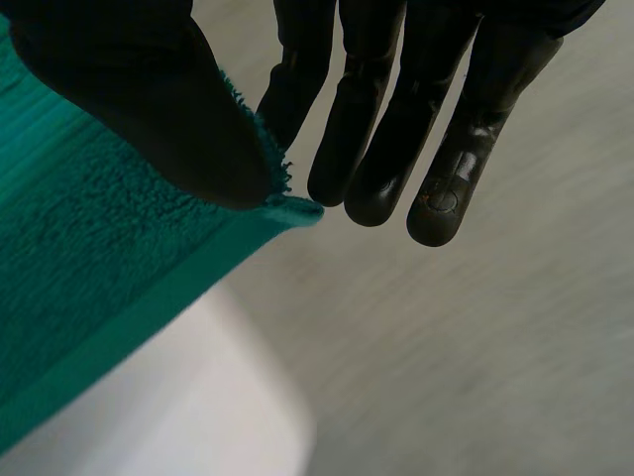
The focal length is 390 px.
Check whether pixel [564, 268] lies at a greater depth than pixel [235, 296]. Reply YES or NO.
NO.
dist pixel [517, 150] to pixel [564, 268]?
180 mm.
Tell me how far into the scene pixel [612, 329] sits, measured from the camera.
548 mm.
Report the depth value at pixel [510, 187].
544 mm.
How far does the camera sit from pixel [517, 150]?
535 mm.
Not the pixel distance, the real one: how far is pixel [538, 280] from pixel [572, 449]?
270 mm.
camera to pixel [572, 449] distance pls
585 mm.
